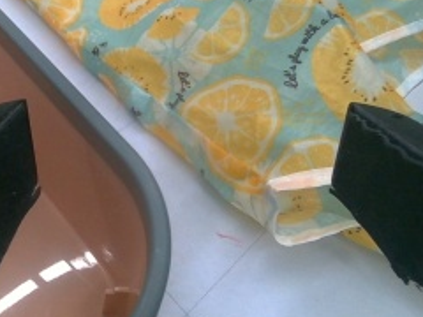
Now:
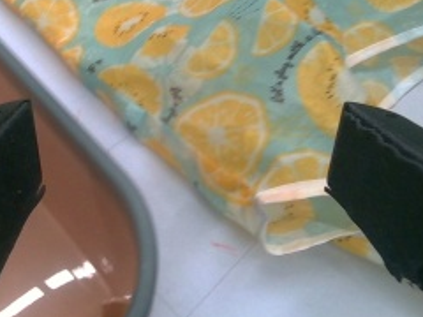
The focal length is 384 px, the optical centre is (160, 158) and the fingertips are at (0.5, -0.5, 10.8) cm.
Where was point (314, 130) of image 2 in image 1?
[329, 116]
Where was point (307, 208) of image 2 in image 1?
[315, 201]
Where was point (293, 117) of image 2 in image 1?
[307, 102]
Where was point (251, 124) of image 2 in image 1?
[262, 109]
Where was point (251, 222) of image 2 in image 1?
[260, 212]
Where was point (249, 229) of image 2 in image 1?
[258, 219]
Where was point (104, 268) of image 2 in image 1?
[106, 257]
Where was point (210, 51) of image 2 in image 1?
[220, 35]
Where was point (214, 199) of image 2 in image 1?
[221, 188]
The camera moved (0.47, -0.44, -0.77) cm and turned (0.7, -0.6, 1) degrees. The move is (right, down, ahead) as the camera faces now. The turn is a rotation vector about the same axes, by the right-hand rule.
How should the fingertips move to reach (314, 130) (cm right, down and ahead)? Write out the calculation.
Match in image 1: (329, 116)
Lens distortion: small
With the camera's turn undone = (329, 116) rotated by (-0.7, 0.6, -1) degrees = (333, 118)
Shift in x = 333 - 314 = 19 px
Pixels from centre = 333 - 160 = 173 px
Depth = (focal length * move right - pixels from centre * move ahead) / shift = (384 * 0.47 - 173 * (-0.77)) / 19 = (180.48 - (-133.21)) / 19 = 313.69 / 19 = 16.5 cm
Right of the camera = (x - centre x) * depth / focal length = (314 - 160) * 16.5 / 384 = 6.6 cm
Down from the camera = (y - centre y) * depth / focal length = (130 - 158) * 16.5 / 384 = -1.2 cm
Offset = (right, down, depth) - fingertips = (6.6, -1.2, 16.5) - (0.5, -0.5, 10.8) = (6.1, -0.7, 5.7) cm
Is that point where the fingertips would close? no
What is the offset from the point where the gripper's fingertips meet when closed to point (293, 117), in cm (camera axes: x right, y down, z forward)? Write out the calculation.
Match in image 1: (307, 102)
Lens distortion: small
With the camera's turn undone = (307, 102) rotated by (-0.7, 0.6, -1) degrees = (310, 104)
Shift in x = 310 - 293 = 17 px
Pixels from centre = 310 - 160 = 150 px
Depth = (focal length * move right - pixels from centre * move ahead) / shift = (384 * 0.47 - 150 * (-0.77)) / 17 = (180.48 - (-115.5)) / 17 = 295.98 / 17 = 17.4 cm
Right of the camera = (x - centre x) * depth / focal length = (293 - 160) * 17.4 / 384 = 6.0 cm
Down from the camera = (y - centre y) * depth / focal length = (117 - 158) * 17.4 / 384 = -1.9 cm
Offset = (right, down, depth) - fingertips = (6.0, -1.9, 17.4) - (0.5, -0.5, 10.8) = (5.5, -1.4, 6.6) cm
Is that point where the fingertips would close? no
